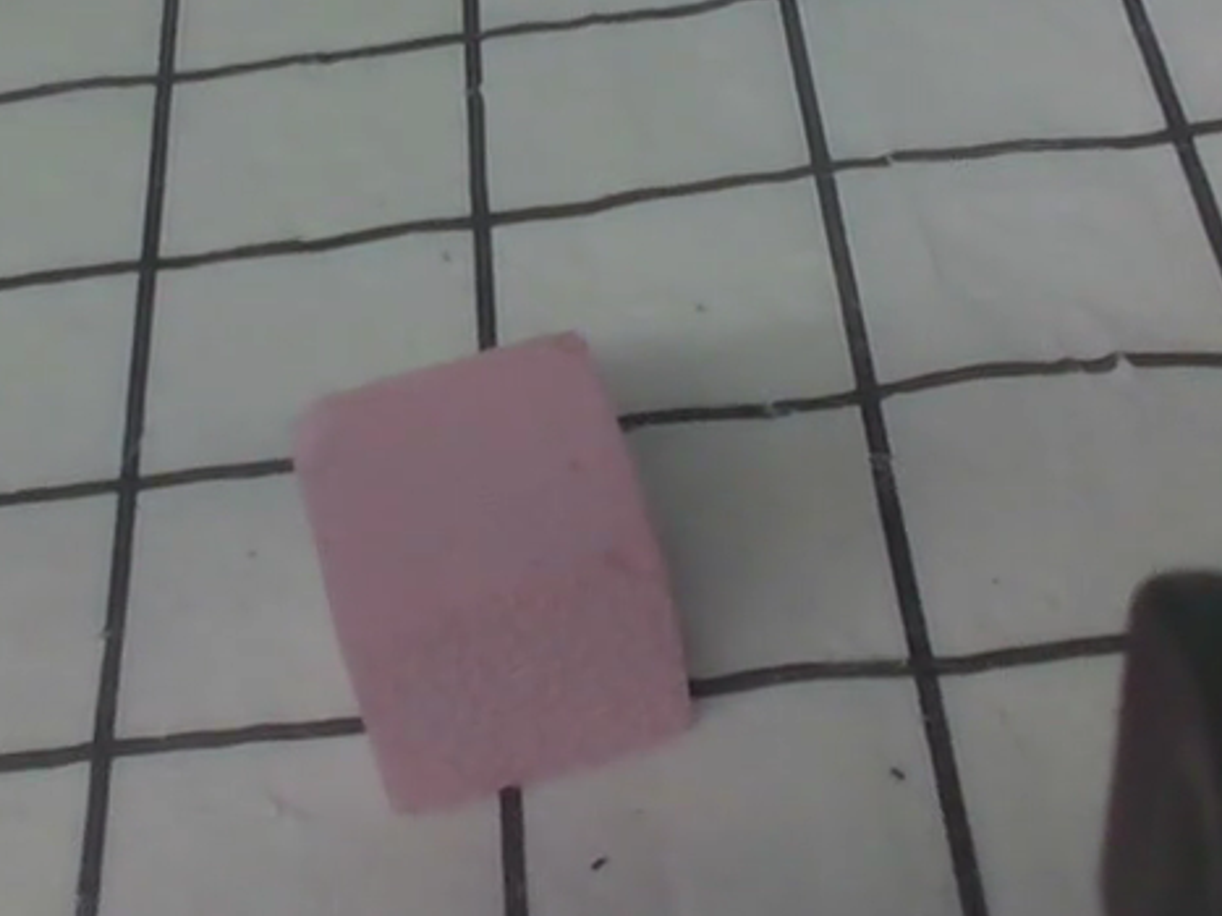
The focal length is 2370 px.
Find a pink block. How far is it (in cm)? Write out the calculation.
Pixel: (472, 490)
Edges: (435, 368), (550, 776)
Span in the image = sqrt((550 - 435)**2 + (776 - 368)**2) = 424 px
Actual span ~ 4.8 cm
Distance from the camera = focal length * actual span / span in the image = 2370 * 4.8 / 424 = 26.8 cm
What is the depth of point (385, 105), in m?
0.36
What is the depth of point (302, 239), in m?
0.34
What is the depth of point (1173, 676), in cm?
9.9
